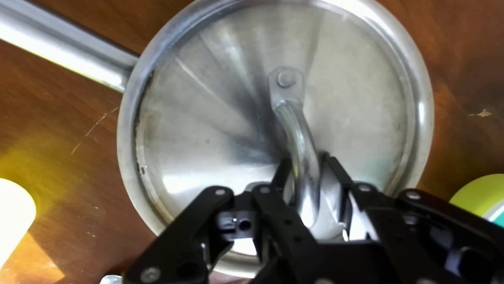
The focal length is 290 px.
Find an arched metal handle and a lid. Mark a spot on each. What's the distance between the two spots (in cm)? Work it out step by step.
Arched metal handle: pixel (286, 77), depth ≈ 16.4 cm
Lid: pixel (209, 141), depth ≈ 17.4 cm
Gap in the image plane ≈ 5.8 cm
Depth gap = 17.4 - 16.4 = 1.0 cm
Distance = √(gap in the image plane² + depth gap²) = √(5.8² + 1.0²) = 5.9 cm
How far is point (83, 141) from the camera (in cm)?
24.8
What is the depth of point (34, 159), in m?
0.250
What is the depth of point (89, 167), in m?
0.258
